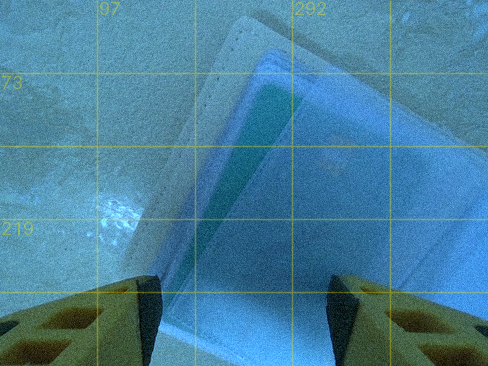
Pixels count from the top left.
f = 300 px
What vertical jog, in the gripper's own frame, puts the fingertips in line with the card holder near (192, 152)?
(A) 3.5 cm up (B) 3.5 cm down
(A) 3.5 cm up
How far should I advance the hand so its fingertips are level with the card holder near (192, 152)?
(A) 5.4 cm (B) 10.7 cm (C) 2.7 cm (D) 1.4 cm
(C) 2.7 cm
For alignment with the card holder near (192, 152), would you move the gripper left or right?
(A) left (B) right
(A) left
